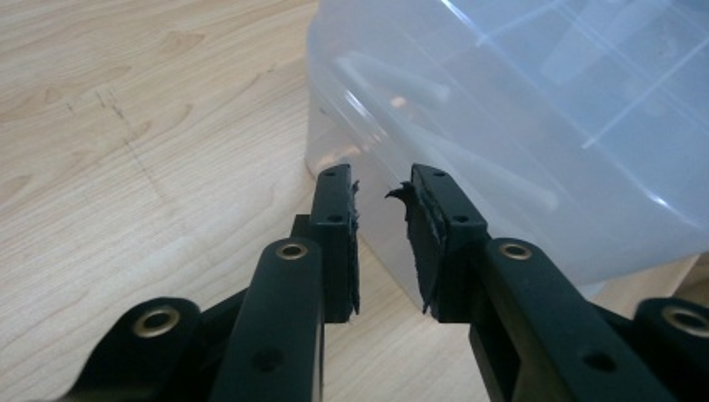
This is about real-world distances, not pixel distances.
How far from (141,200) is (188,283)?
7.0 cm

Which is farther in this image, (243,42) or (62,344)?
(243,42)

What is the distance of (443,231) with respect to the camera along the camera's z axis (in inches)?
3.30

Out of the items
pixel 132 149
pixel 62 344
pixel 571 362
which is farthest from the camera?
pixel 132 149

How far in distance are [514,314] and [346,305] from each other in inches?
1.52

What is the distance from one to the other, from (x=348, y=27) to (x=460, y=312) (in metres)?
0.151

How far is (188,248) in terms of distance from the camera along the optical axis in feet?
0.799

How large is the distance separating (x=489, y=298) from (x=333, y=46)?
154 mm

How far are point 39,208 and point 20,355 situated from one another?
0.300ft

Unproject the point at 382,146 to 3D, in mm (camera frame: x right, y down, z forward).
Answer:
(13, -27, 178)

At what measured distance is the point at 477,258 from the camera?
7.9cm

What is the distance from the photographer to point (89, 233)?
0.777 ft

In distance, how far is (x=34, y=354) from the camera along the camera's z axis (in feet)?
0.674

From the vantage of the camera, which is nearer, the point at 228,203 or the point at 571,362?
the point at 571,362

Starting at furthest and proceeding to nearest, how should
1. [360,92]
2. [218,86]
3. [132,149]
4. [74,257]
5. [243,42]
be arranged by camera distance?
[243,42], [218,86], [132,149], [74,257], [360,92]

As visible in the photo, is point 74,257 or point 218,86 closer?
point 74,257

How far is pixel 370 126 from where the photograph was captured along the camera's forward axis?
0.179m

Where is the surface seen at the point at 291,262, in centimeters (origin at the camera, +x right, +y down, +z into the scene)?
(-1.3, 1.2, 7.3)

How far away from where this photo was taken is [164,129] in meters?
0.277

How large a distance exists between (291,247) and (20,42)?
0.353 metres

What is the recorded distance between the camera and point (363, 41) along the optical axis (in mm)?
182

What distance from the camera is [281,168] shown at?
280 mm

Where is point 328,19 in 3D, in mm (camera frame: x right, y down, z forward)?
(-13, -92, 184)
